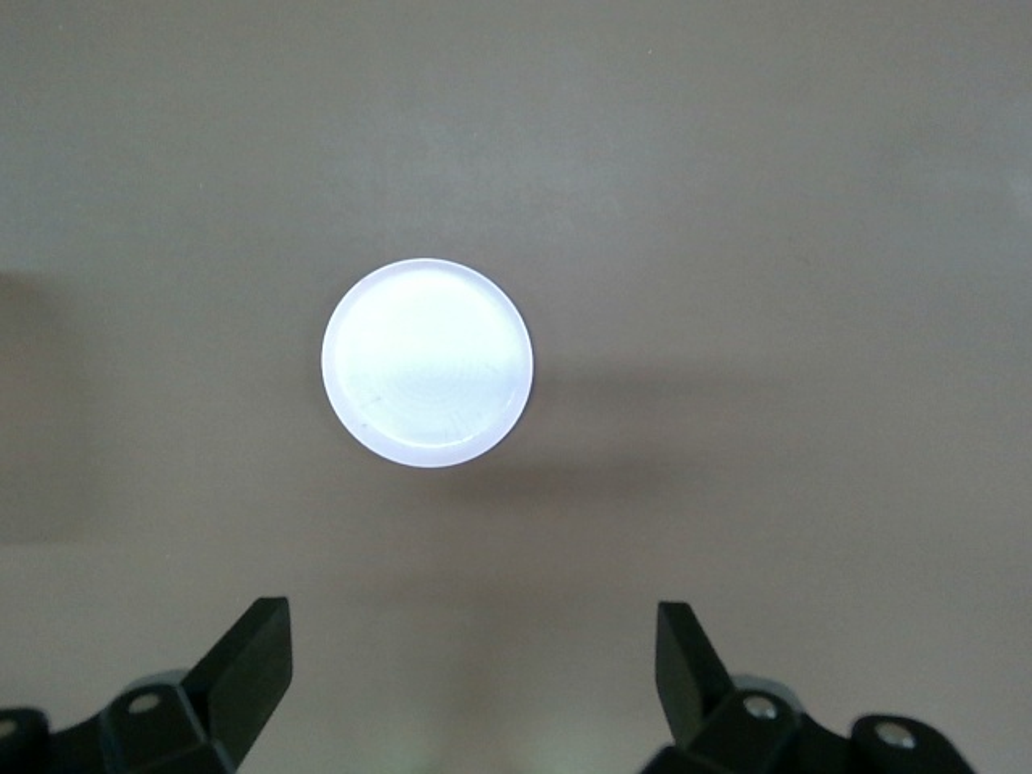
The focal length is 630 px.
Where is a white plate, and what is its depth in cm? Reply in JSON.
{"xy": [428, 363], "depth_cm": 55.1}
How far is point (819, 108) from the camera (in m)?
0.515
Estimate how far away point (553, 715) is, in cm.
61.6
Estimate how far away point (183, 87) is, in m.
0.518
